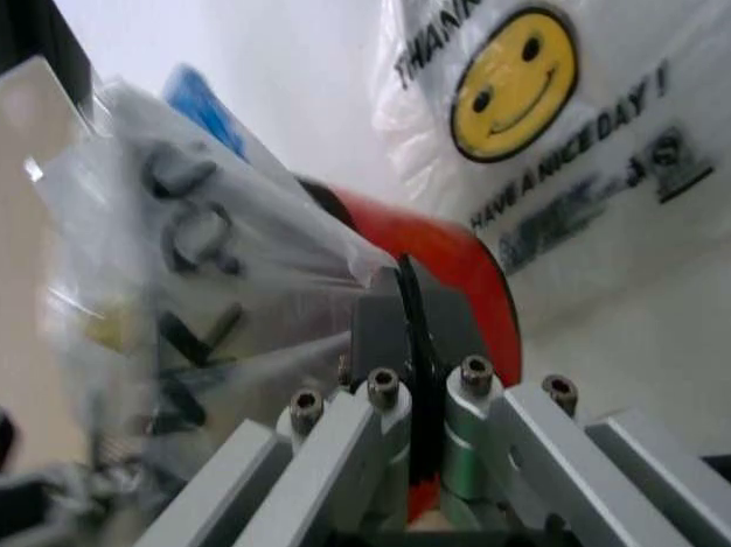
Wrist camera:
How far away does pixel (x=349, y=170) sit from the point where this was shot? 0.547 metres
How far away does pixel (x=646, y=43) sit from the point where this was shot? 0.288 metres
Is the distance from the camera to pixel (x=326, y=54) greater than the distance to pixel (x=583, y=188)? Yes
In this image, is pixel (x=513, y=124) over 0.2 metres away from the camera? Yes
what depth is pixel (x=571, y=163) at 0.350 metres
